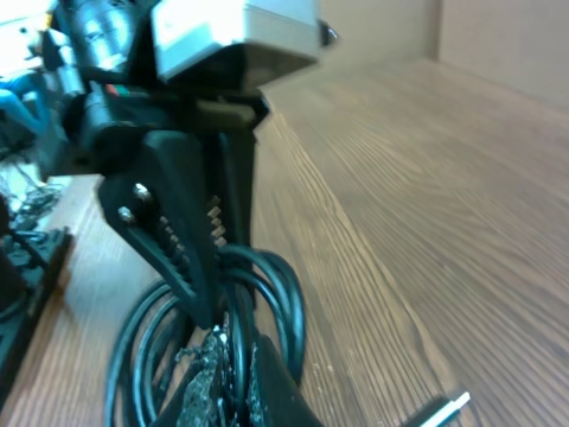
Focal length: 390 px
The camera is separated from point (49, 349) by 36 cm.
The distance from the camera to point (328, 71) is 92 cm.
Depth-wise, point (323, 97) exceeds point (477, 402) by 55 cm.
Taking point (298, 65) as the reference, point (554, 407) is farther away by 13 cm.
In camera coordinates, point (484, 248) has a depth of 39 cm.
